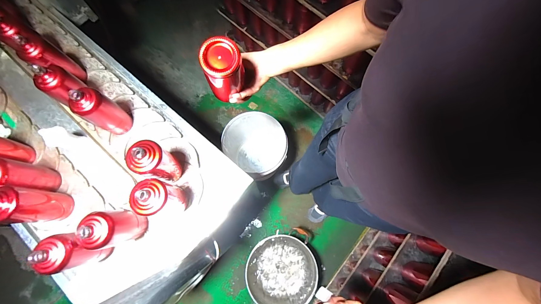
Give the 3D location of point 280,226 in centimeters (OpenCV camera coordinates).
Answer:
(5.7, 45.0, 137.1)

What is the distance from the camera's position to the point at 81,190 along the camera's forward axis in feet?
2.259

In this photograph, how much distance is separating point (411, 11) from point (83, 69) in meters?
0.987

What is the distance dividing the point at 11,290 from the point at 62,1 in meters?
1.659

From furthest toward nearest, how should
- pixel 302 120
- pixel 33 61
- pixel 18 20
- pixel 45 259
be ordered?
1. pixel 302 120
2. pixel 18 20
3. pixel 33 61
4. pixel 45 259

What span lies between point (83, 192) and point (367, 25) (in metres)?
0.852

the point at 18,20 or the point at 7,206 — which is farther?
the point at 18,20

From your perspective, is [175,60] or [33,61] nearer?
[33,61]

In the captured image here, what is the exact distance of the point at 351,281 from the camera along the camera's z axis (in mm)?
959

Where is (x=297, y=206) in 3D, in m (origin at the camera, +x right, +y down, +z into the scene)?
(0.165, 0.338, 1.404)

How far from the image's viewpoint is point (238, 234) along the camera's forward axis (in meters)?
1.323

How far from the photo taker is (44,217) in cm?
61.0

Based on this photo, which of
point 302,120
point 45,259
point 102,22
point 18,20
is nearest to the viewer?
point 45,259

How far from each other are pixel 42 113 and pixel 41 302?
121.6 cm

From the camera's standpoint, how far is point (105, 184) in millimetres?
692

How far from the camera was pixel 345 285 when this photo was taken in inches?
37.73

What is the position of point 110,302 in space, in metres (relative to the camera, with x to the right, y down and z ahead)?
(-0.223, 0.210, 0.319)

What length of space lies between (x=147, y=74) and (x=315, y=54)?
155.9cm

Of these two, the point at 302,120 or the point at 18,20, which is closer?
the point at 18,20

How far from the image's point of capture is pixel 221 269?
4.133 feet

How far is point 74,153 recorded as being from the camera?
0.712 meters

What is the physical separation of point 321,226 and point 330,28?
1.177m

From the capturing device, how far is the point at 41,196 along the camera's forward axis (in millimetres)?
601
